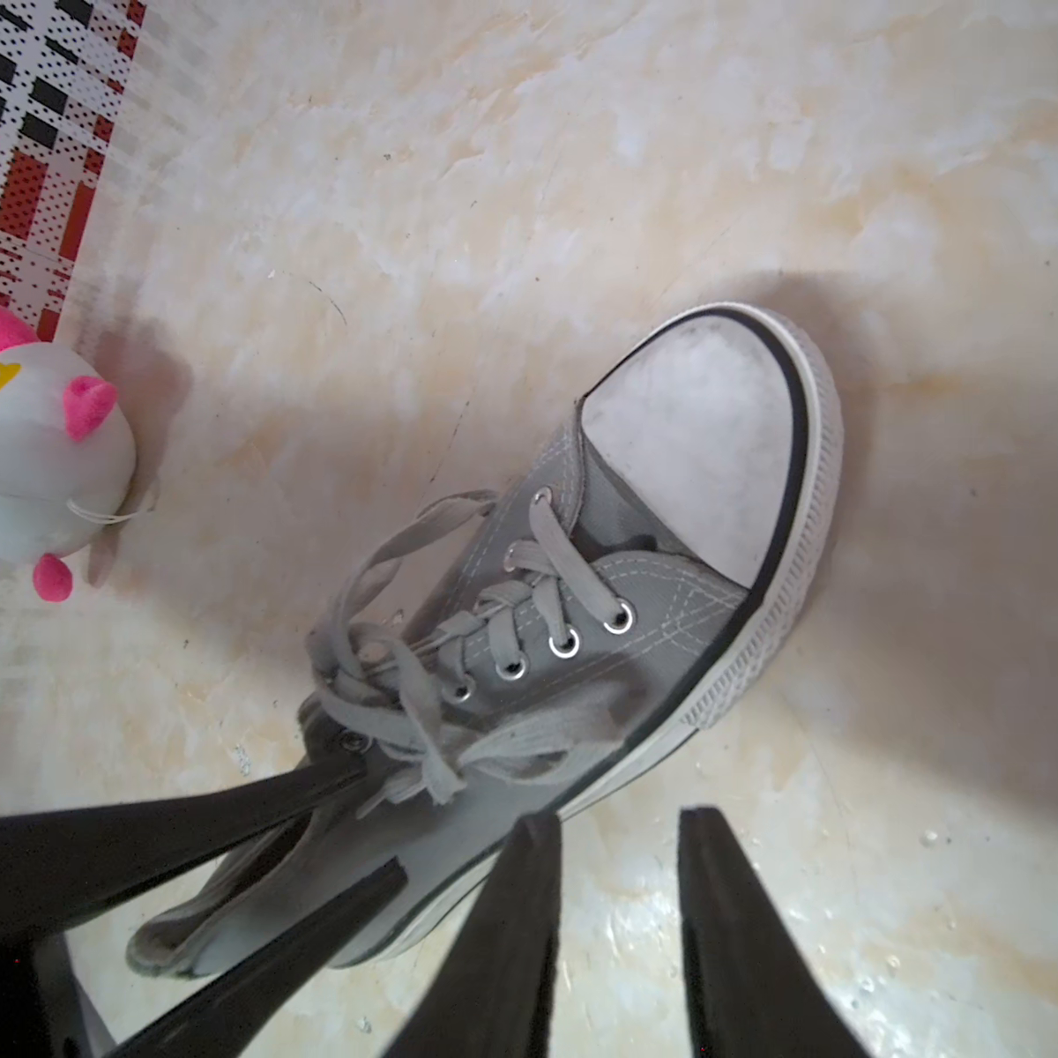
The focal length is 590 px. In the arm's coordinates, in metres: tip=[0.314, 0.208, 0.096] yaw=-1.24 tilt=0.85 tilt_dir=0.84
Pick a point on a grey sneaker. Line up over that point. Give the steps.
Grey sneaker: at (608, 614)
Where the gripper would land: (762, 784)
Offset right in the picture ~ -0.026 m
Offset up in the picture ~ 0.043 m
Picture right, in the arm's axes = (cos(yaw), sin(yaw)) = (cos(-1.24), sin(-1.24)) = (0.325, -0.946)
Picture up, in the arm's axes = (-sin(yaw), cos(yaw)) = (0.946, 0.325)
Move = offset right * picture right + offset up * picture up = -0.026 * (0.325, -0.946) + 0.043 * (0.946, 0.325) = (0.032, 0.039) m
Target = tip + move = (0.314, 0.208) + (0.032, 0.039) = (0.346, 0.247) m
Length of the move = sqrt(0.032**2 + 0.039**2) = 0.050 m
Lined up before the move (within 0.02 m)? 0.050 >= 0.02, so no
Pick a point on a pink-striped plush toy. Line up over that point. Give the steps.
Pink-striped plush toy: at (26, 438)
Where the gripper would land: (762, 784)
Offset right in the picture ~ -0.391 m
Offset up in the picture ~ 0.149 m
Picture right, in the arm's axes = (cos(yaw), sin(yaw)) = (cos(-1.24), sin(-1.24)) = (0.325, -0.946)
Picture up, in the arm's axes = (-sin(yaw), cos(yaw)) = (0.946, 0.325)
Move = offset right * picture right + offset up * picture up = -0.391 * (0.325, -0.946) + 0.149 * (0.946, 0.325) = (0.014, 0.418) m
Target = tip + move = (0.314, 0.208) + (0.014, 0.418) = (0.328, 0.626) m
Length of the move = sqrt(0.014**2 + 0.418**2) = 0.418 m
Lined up before the move (within 0.02 m)? 0.418 >= 0.02, so no
